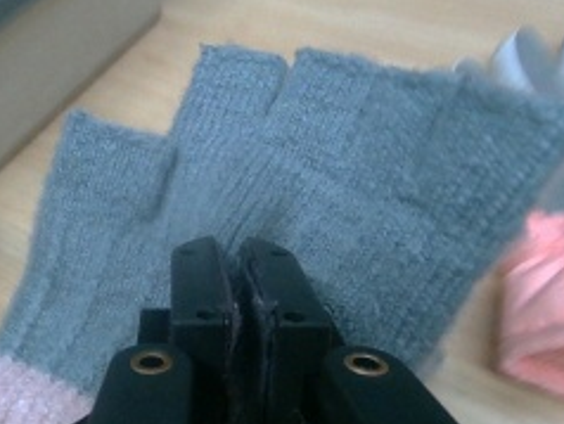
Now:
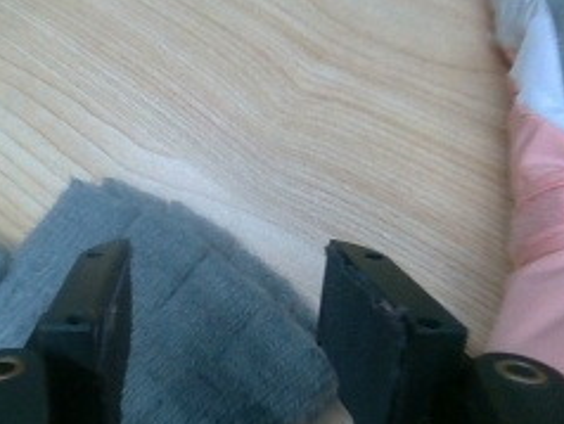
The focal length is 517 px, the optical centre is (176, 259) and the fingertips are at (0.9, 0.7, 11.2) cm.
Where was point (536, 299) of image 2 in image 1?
[523, 285]
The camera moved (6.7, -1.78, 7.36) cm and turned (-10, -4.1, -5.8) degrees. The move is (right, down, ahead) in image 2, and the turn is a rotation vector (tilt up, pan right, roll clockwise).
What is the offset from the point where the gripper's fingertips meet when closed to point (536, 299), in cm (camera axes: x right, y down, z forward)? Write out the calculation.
In image 1: (523, 285)
Lens distortion: small
With the camera's turn undone = (523, 285) rotated by (10, 4.1, 5.8) degrees = (580, 232)
Disparity in y = 232 - 299 = -67 px
Pixels from centre = 232 - 259 = -27 px
Depth = (focal length * move down - pixels from centre * move ahead) / disparity = (517 * (-1.78) - (-27) * 7.36) / (-67) = (-920.26 - (-198.72)) / (-67) = -721.54 / (-67) = 10.8 cm
Right of the camera = (x - centre x) * depth / focal length = (536 - 176) * 10.8 / 517 = 7.5 cm
Down from the camera = (y - centre y) * depth / focal length = (299 - 259) * 10.8 / 517 = 0.8 cm
Offset = (right, down, depth) - fingertips = (7.5, 0.8, 10.8) - (0.9, 0.7, 11.2) = (6.6, 0.1, -0.4) cm
Would the fingertips close on that exact spot? no
